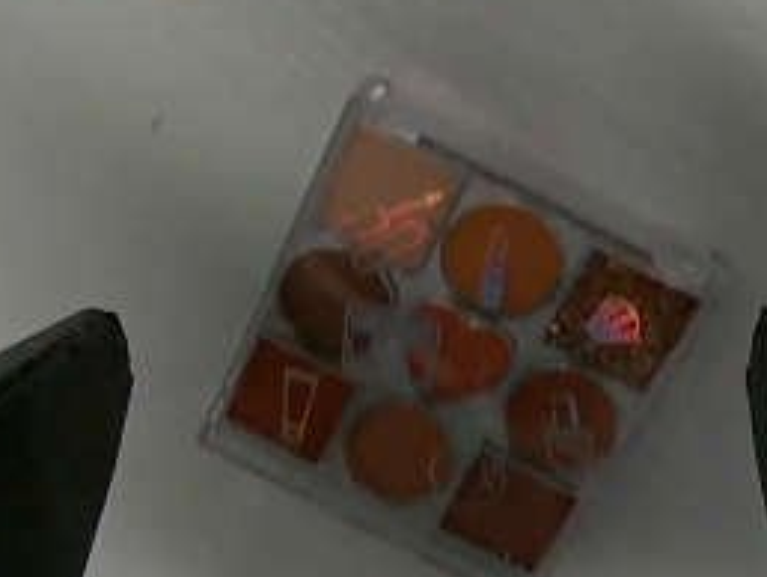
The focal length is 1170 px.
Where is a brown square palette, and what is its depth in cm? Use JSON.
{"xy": [468, 337], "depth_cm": 19.0}
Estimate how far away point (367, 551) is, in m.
0.214
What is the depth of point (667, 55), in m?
0.176
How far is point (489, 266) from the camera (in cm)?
18.7
